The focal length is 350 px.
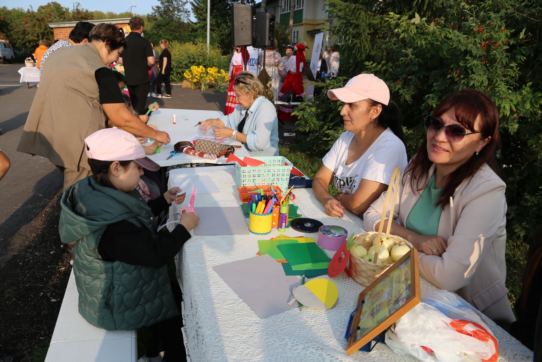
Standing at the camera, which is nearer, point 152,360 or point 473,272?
point 473,272

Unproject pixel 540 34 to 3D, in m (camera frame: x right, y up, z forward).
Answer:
(2.42, 1.32, 3.14)

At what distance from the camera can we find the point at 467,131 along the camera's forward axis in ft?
5.27

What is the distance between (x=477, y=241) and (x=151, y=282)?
1.54 meters

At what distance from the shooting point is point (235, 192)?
8.14 ft

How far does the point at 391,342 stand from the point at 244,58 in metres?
7.99

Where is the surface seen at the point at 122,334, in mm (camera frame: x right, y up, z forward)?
(-728, -755, 1718)

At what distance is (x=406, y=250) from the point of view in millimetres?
1416

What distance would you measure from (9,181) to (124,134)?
4360 mm

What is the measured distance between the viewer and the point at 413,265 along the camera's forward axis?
1.04 metres

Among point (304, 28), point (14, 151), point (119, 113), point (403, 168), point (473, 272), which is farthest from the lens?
point (304, 28)

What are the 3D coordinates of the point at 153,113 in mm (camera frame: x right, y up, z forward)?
(-1755, 1007, 5211)

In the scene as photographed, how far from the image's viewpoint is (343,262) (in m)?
1.43

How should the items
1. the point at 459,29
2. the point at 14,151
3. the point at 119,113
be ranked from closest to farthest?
the point at 119,113, the point at 459,29, the point at 14,151

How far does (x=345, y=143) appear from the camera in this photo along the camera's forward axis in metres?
2.61

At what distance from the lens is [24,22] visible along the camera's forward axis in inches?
1138

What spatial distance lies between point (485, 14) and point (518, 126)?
109 cm

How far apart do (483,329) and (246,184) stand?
1553mm

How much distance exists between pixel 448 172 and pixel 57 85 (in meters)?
2.70

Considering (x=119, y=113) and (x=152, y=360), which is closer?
(x=152, y=360)

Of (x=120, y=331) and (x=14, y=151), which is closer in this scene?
(x=120, y=331)

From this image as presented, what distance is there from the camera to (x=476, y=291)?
1.63 metres

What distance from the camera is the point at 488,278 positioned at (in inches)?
63.4
